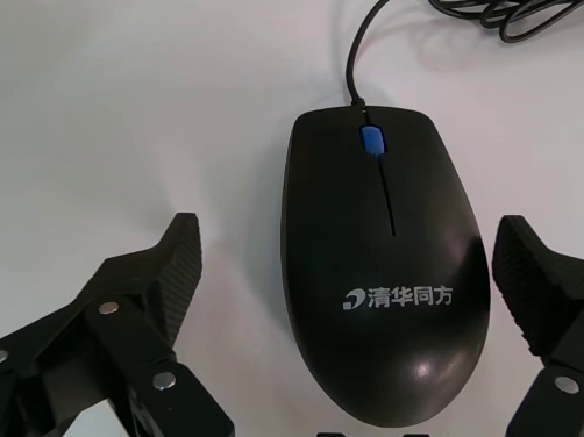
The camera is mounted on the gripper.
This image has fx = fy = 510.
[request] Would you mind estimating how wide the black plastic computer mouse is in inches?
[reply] To fit around the black plastic computer mouse, the fingers should spread 2.4 inches.
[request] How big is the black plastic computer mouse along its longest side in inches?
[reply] Judging from the image, the black plastic computer mouse is about 4.1 inches long.
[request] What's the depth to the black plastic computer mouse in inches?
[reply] The black plastic computer mouse lies at roughly 5.7 inches from the camera.
